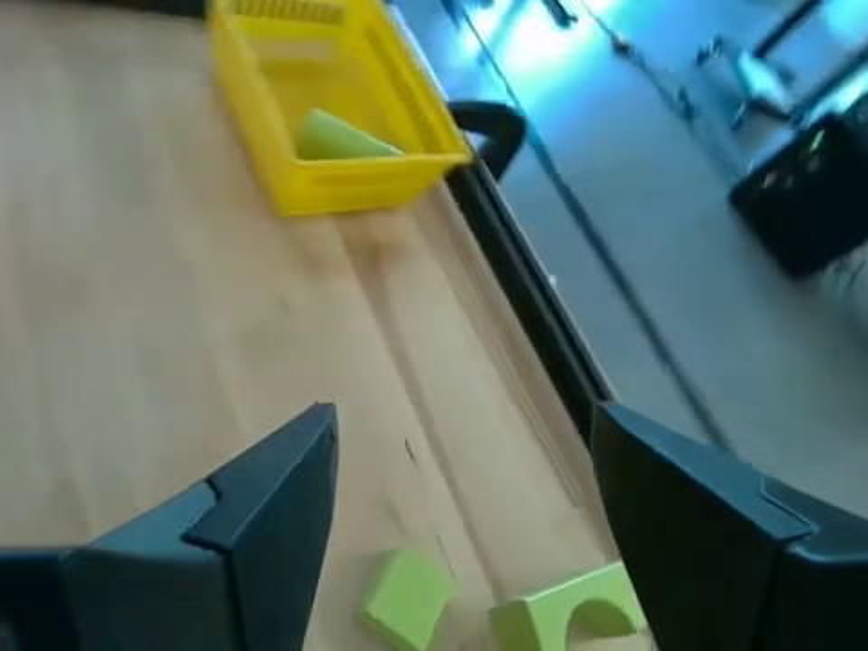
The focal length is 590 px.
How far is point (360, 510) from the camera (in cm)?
25.9
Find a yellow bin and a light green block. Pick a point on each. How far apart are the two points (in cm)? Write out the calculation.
Yellow bin: pixel (310, 55), depth ~ 39.4 cm
Light green block: pixel (411, 590), depth ~ 24.0 cm
Difference across the image ~ 29.9 cm
Depth difference = 39.4 - 24.0 = 15.4 cm
Distance = sqrt(difference across the image**2 + depth difference**2) = sqrt(29.9**2 + 15.4**2) = 33.6 cm
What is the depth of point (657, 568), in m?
0.08
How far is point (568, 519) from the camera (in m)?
0.30
